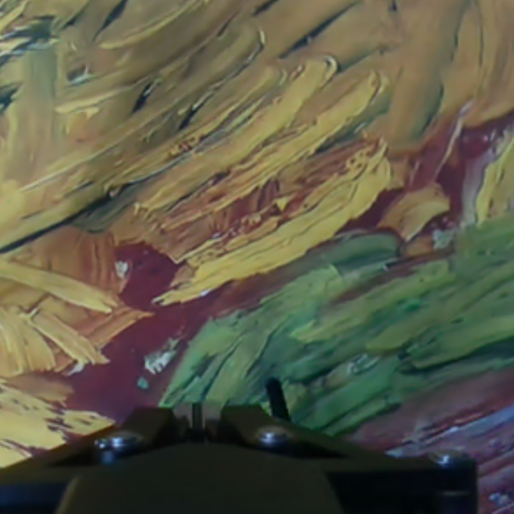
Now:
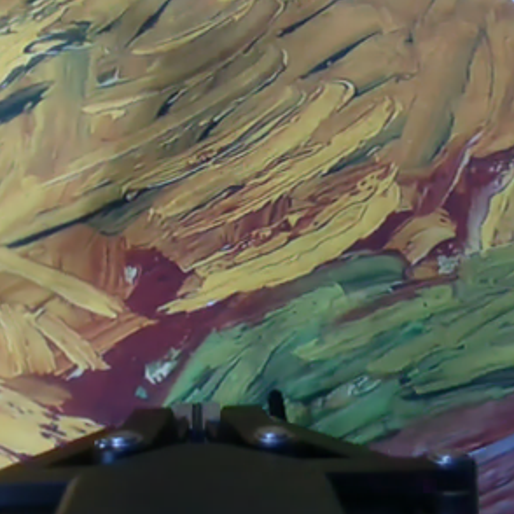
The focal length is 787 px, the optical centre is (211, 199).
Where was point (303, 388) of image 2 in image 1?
[302, 370]
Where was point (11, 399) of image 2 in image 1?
[15, 397]
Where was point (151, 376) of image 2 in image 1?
[151, 366]
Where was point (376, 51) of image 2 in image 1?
[358, 22]
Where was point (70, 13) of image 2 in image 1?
[32, 7]
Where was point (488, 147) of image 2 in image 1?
[481, 116]
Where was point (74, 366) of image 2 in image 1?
[74, 361]
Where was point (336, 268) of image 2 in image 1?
[329, 249]
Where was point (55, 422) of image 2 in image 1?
[60, 416]
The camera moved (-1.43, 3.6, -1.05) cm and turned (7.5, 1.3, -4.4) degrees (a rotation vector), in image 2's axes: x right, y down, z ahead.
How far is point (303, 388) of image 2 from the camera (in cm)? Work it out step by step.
Same point in image 1: (302, 370)
Lens distortion: small
Corrected for the turn = (302, 370) rotated by (-7.5, -1.3, 4.4) degrees = (269, 487)
Shift in y = 487 - 388 = 99 px
Pixels from centre = 487 - 199 = 288 px
Depth = (focal length * move down - pixels from centre * move ahead) / shift = (787 * 3.6 - 288 * (-1.05)) / 99 = (2833.2 - (-302.4)) / 99 = 3135.6 / 99 = 31.7 cm
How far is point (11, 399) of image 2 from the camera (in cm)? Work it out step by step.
Same point in image 1: (15, 397)
Lens distortion: small
Corrected for the turn = (15, 397) rotated by (-7.5, -1.3, 4.4) degrees = (-32, 495)
Shift in y = 495 - 399 = 96 px
Pixels from centre = 495 - 199 = 296 px
Depth = (focal length * move down - pixels from centre * move ahead) / shift = (787 * 3.6 - 296 * (-1.05)) / 96 = (2833.2 - (-310.8)) / 96 = 3144 / 96 = 32.8 cm
